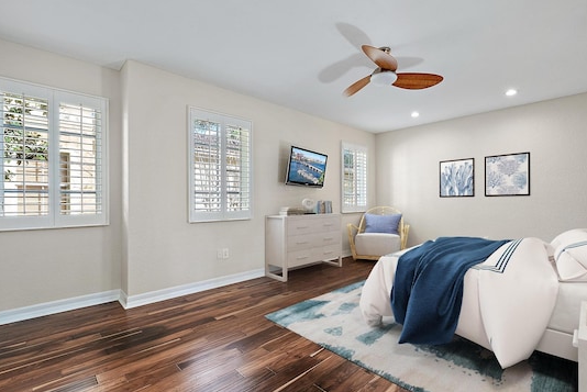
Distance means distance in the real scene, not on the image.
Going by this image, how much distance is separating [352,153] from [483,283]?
4339 millimetres

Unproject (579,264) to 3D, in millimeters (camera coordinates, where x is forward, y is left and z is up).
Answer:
(1804, -1888, -450)

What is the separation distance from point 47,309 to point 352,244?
14.0ft

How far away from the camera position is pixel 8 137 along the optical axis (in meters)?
2.91

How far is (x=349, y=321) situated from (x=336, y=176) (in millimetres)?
3359

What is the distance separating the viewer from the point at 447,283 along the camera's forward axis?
1.97 metres

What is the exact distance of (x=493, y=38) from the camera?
8.69 ft

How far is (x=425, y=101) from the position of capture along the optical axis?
14.2 ft

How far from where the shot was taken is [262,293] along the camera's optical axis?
3.55 m

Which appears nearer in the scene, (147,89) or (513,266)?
(513,266)

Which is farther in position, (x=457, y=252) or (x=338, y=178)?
(x=338, y=178)

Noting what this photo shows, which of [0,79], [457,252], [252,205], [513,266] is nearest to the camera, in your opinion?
[513,266]

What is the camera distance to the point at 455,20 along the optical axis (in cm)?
241

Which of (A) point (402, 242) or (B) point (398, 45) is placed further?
(A) point (402, 242)

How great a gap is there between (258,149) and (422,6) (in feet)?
8.93

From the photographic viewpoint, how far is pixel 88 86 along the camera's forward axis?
11.0 feet

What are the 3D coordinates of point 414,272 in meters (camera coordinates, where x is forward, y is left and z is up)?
(2.20, -0.94, -0.60)

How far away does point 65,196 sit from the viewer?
3169mm

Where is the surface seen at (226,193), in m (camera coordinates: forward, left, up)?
(4.05, 0.88, 0.02)

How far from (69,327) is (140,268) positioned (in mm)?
764

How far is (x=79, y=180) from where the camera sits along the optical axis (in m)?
3.24

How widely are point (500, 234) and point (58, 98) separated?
240 inches

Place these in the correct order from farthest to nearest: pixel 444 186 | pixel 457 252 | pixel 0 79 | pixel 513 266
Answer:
1. pixel 444 186
2. pixel 0 79
3. pixel 457 252
4. pixel 513 266
